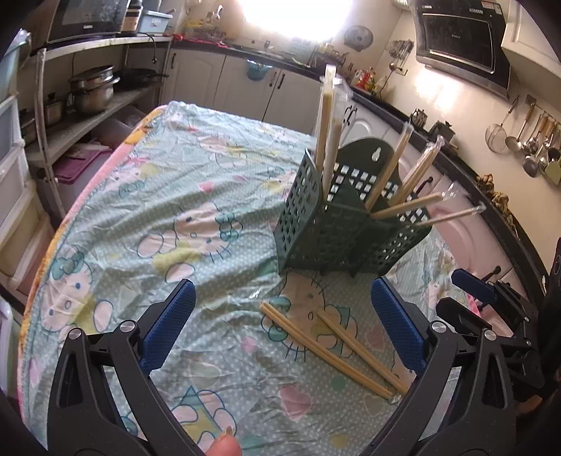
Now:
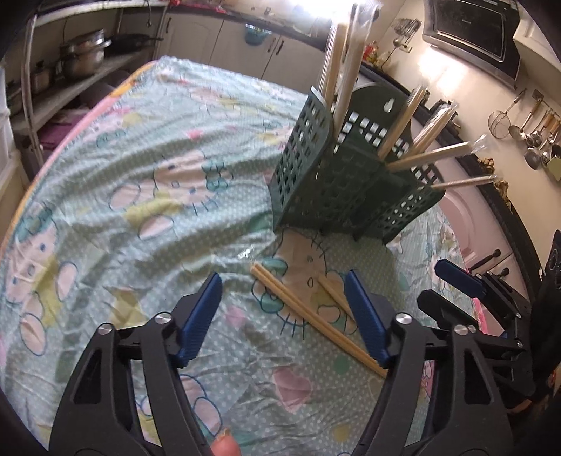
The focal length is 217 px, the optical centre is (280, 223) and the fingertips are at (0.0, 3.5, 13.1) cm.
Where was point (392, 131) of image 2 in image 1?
[380, 178]
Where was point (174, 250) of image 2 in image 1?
[196, 292]
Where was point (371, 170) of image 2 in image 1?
[359, 220]
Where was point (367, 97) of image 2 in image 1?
[356, 150]
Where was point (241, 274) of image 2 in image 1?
[252, 311]
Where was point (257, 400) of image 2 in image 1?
[266, 411]
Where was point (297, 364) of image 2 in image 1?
[299, 382]
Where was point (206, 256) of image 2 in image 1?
[223, 297]
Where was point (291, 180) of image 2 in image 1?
[291, 232]
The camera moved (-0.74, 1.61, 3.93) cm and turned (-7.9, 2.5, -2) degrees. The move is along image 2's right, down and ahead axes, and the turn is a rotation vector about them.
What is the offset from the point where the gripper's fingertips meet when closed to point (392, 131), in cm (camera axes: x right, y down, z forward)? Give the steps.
Match in image 1: (380, 178)
Lens distortion: too large to triangulate
Depth by eye ≈ 20.3 cm
Right of the camera ≈ 12.5 cm
Down from the camera ≈ -10.4 cm
From the fingertips = (right, down, depth) - fingertips = (12.5, -10.4, 20.3) - (0.0, 3.5, 13.1) = (12.5, -13.9, 7.2) cm
Between the fingers? no
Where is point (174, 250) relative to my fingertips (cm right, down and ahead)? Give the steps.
Match in image 1: (196, 292)
Lens distortion: too large to triangulate
Depth by eye ≈ 15.6 cm
Right of the camera ≈ -8.4 cm
Down from the camera ≈ 2.1 cm
From the fingertips = (right, down, depth) - fingertips = (-8.4, 2.1, 15.6) - (0.0, 3.5, 13.1) = (-8.4, -1.4, 2.5) cm
Between the fingers? no
